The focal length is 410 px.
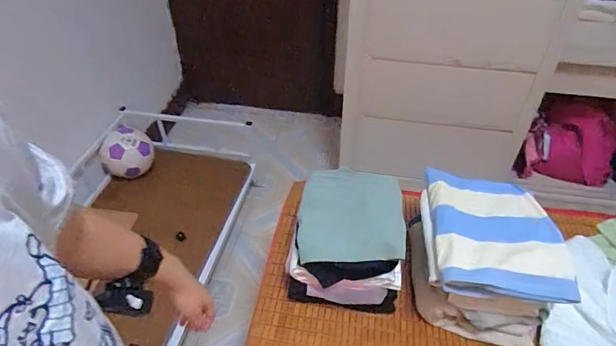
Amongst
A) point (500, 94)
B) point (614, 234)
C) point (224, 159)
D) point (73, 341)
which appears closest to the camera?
point (73, 341)

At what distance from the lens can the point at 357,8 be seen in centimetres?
157.3

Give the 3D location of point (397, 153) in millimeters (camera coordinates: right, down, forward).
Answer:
(408, -88, 1853)

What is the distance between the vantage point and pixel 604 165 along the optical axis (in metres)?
1.892

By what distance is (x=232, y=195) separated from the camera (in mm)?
1742

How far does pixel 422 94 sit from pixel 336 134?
66.3 cm

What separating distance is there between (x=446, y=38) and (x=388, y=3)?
0.240 meters

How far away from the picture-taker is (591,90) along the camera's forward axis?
1.590 meters

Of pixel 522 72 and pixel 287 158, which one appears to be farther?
pixel 287 158

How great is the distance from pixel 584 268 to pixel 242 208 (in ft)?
4.228

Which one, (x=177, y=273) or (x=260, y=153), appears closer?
(x=177, y=273)

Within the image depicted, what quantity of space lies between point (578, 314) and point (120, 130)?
1641mm

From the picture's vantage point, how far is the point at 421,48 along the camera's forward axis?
1.516m

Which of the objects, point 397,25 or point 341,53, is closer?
point 397,25

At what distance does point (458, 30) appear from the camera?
1419 mm

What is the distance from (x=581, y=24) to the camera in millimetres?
1530

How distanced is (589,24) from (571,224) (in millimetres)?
910

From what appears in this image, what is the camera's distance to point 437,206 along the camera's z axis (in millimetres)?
898

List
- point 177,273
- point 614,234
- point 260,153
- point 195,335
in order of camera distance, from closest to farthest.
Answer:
1. point 177,273
2. point 614,234
3. point 195,335
4. point 260,153

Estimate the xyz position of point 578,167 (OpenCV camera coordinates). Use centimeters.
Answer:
(129.9, -2.7, 194.4)

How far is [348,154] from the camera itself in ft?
6.439

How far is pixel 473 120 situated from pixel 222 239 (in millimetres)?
1134

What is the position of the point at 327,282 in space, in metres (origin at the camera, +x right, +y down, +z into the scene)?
(0.041, 0.226, 0.836)
